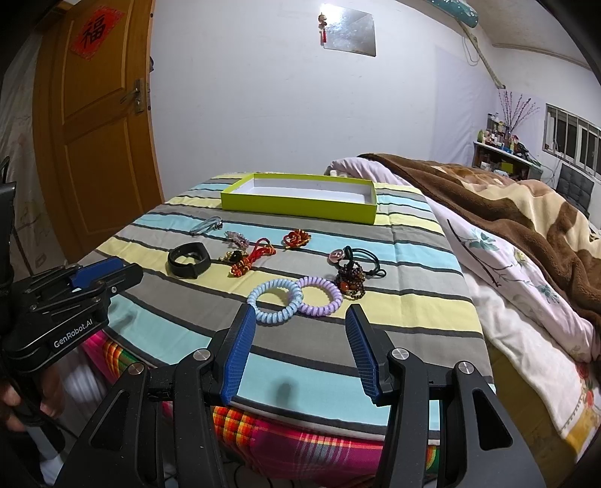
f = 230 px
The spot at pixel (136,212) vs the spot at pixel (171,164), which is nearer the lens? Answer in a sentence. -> The spot at pixel (136,212) is the nearer one.
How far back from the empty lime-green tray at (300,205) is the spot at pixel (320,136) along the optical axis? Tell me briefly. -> Around 101.8 cm deeper.
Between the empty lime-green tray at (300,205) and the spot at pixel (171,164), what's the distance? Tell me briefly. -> About 129.2 cm apart.
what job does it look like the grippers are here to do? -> probably picking up the small accessories and putting them in the open box.
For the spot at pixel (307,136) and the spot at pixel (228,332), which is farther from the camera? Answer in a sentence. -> The spot at pixel (307,136) is the more distant one.
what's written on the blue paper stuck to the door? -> the paper is red, with the character 福
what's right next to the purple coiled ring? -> a light blue coiled ring is right next to it on the striped cloth.
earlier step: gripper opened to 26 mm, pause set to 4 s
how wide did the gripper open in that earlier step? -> it opened to 26 mm.
